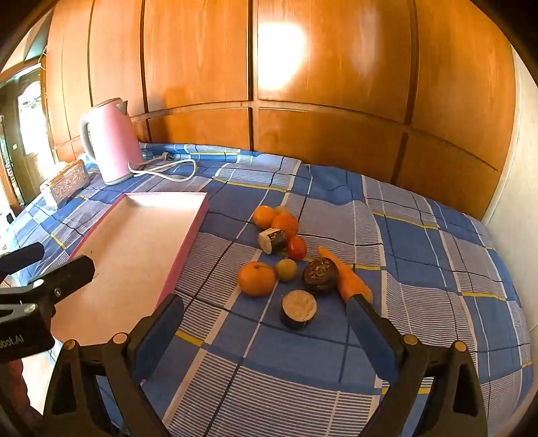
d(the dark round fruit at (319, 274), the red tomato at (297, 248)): 5 centimeters
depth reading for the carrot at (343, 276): 22 centimeters
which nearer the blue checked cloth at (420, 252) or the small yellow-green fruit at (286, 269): The small yellow-green fruit
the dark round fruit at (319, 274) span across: 4 centimeters
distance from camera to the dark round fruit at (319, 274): 22 centimeters
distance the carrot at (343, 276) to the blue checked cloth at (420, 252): 18 centimeters
